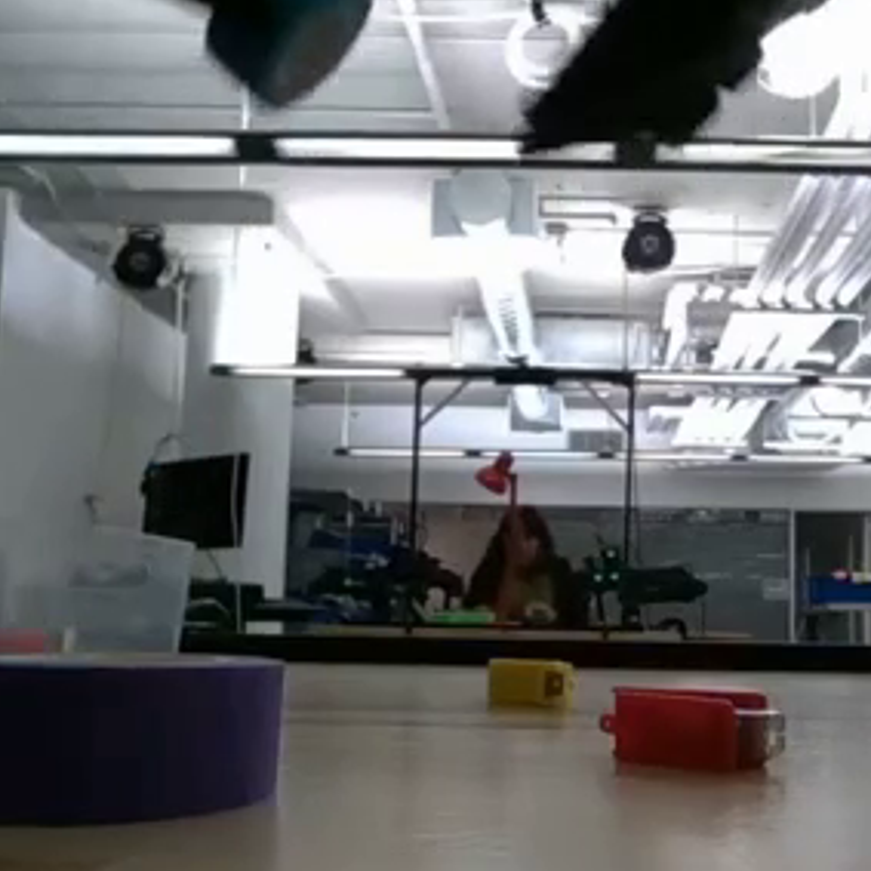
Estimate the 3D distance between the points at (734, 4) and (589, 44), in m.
0.052
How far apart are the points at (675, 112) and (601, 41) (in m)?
0.067
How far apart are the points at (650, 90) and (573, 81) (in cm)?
2.8
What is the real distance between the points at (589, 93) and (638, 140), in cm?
5.8
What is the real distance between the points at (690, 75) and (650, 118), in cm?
5.7
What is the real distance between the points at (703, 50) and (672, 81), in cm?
1.5
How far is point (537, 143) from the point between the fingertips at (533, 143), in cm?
1.7
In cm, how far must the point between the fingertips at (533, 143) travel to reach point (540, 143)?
1.8
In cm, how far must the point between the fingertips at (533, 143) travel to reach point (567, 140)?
2.4
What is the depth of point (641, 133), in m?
0.414
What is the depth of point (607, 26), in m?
0.358
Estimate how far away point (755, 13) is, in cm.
36.3
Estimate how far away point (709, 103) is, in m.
0.452
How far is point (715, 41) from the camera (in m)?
0.356
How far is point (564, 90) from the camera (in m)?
0.364
